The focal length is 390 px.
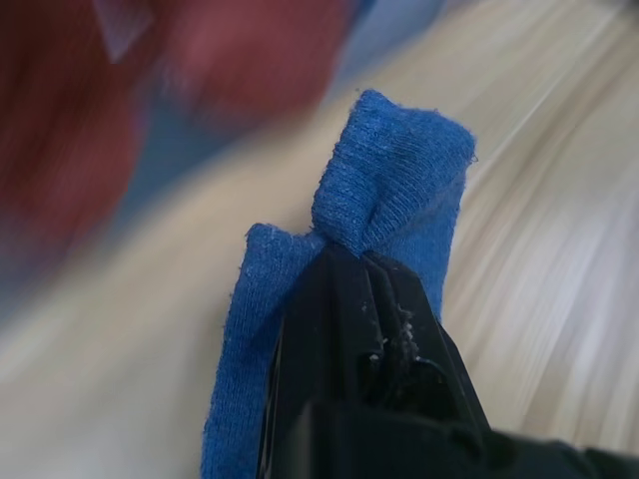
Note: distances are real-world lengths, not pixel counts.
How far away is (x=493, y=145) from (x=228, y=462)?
19.3 centimetres

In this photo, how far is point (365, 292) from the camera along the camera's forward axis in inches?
2.89

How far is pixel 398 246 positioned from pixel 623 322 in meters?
0.124

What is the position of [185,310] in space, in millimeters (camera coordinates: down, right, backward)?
(28, -52, -152)

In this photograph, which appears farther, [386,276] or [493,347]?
[493,347]

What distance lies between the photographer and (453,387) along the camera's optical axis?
59mm

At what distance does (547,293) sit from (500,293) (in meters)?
0.021

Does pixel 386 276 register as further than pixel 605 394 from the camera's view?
No

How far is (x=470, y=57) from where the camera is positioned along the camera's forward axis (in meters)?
0.240

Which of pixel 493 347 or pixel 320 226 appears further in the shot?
pixel 493 347

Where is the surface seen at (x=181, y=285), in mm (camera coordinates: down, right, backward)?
(19, -55, -156)

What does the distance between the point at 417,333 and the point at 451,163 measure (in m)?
0.051

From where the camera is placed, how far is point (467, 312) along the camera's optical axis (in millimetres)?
162

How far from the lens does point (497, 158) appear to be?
20.3 centimetres

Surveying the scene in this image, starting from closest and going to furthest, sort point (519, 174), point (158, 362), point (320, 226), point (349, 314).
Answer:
point (349, 314), point (320, 226), point (158, 362), point (519, 174)

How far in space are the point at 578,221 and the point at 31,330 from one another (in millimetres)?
240

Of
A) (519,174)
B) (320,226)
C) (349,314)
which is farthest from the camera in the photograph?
(519,174)

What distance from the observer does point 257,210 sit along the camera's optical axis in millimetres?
177

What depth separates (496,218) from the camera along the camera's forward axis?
0.185 meters

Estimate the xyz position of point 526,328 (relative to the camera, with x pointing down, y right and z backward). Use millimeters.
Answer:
(37, 85, -159)

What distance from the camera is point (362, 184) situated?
3.78 inches

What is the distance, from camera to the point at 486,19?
0.838 feet
